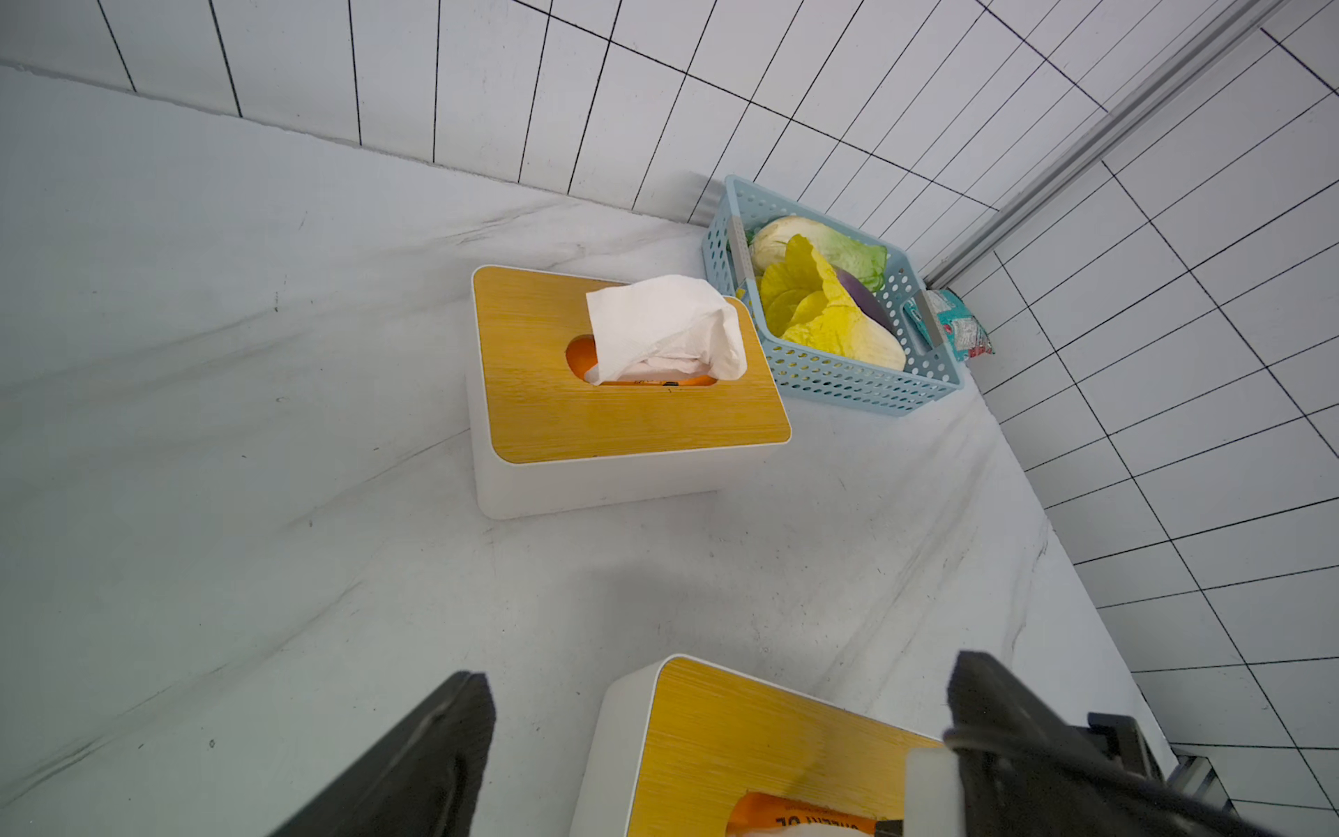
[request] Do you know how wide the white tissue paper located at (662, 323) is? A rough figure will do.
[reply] 66 millimeters
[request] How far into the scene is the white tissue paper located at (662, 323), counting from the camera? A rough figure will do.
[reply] 267 millimeters
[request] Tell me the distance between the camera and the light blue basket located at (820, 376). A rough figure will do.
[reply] 478 millimeters
